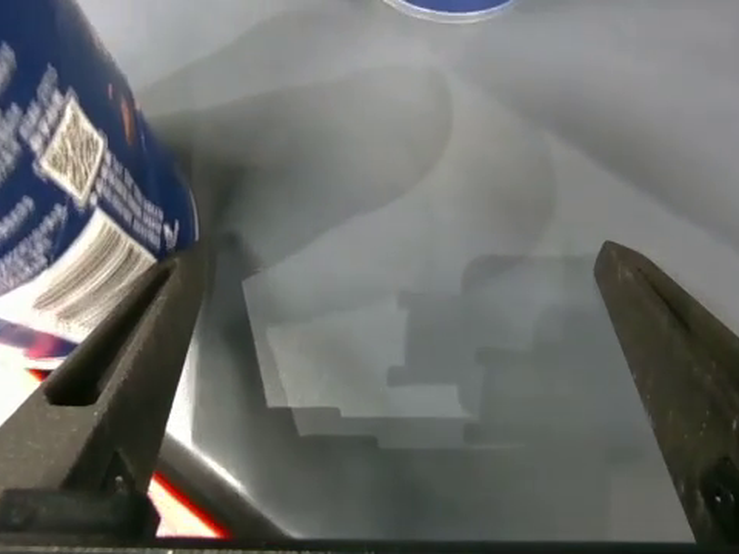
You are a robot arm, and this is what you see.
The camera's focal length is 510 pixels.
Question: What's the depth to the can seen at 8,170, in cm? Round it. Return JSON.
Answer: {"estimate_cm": 7}

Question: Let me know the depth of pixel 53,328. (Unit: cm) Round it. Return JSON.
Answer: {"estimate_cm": 11}

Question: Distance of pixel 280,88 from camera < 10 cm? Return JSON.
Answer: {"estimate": false}

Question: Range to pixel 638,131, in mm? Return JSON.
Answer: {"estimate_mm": 164}

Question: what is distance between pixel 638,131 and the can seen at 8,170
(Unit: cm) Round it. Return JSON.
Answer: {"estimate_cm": 17}

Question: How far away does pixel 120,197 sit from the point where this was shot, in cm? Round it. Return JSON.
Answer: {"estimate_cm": 10}

